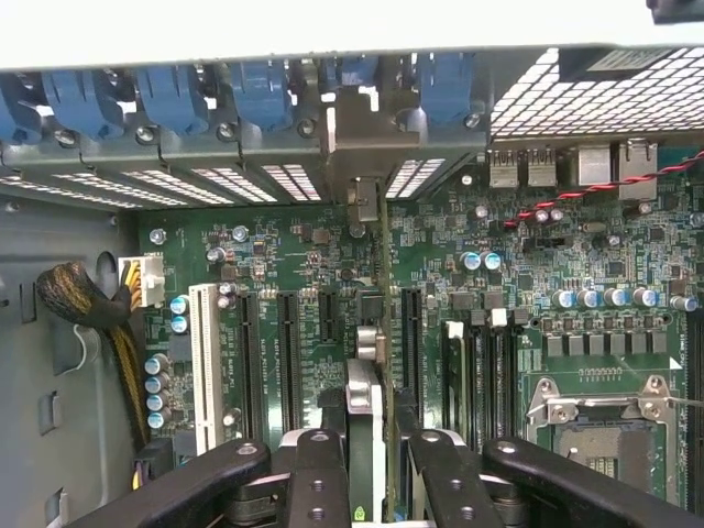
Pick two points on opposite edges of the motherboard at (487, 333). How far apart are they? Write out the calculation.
Real span ≈ 27.6 cm
Opposite edges: (146, 328), (690, 337)
Span in pixels = sqrt((690 - 146)^2 + (337 - 328)^2) = 544 px
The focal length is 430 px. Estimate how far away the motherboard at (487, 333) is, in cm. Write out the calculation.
Depth = focal length * real span / span in pixels = 430 * 27.6 / 544 = 21.8 cm
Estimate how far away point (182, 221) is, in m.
0.217
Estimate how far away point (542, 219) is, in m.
0.204
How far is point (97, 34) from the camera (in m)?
0.065
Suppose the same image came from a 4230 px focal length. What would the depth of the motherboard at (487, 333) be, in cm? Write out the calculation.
Depth = focal length * real span / span in pixels = 4230 * 27.6 / 544 = 214.6 cm
